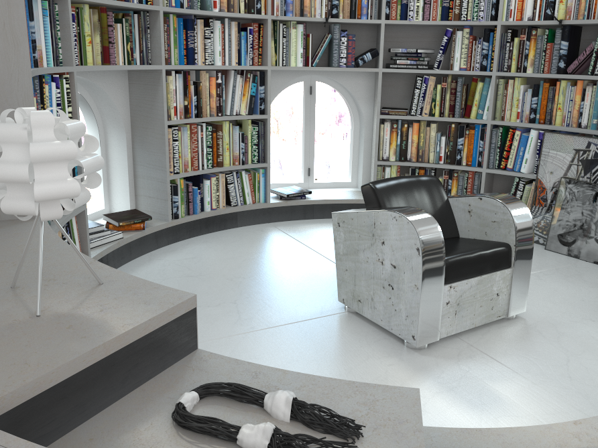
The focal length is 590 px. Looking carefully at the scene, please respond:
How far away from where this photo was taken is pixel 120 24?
3764 millimetres

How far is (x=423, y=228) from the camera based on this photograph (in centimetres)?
274

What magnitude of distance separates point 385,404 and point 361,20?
12.7ft

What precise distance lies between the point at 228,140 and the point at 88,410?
341cm

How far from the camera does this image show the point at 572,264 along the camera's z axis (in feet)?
13.6

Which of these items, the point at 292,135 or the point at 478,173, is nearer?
the point at 478,173

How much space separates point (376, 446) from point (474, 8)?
13.4ft

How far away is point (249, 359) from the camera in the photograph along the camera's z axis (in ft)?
9.09

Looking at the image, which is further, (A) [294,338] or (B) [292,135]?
(B) [292,135]

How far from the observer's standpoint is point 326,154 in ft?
107

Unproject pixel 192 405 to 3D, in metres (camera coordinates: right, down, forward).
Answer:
(-0.26, 0.45, 1.48)

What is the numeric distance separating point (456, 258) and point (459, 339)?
1.42ft

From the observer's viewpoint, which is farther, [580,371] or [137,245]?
[137,245]

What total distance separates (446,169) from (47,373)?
4267 millimetres

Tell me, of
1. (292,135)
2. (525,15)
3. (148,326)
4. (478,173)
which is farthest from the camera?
(292,135)

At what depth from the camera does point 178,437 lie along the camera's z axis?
1.37m

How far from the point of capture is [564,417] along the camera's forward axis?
235cm

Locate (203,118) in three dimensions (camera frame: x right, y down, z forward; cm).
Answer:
(-71, -78, 443)

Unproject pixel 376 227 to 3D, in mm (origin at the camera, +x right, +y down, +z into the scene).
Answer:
(389, 17, 2971)

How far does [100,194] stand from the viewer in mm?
15001

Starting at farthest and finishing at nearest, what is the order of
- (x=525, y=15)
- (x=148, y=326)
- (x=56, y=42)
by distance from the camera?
(x=525, y=15)
(x=56, y=42)
(x=148, y=326)

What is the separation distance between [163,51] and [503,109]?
8.69ft

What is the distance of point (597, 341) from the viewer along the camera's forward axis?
9.81 ft
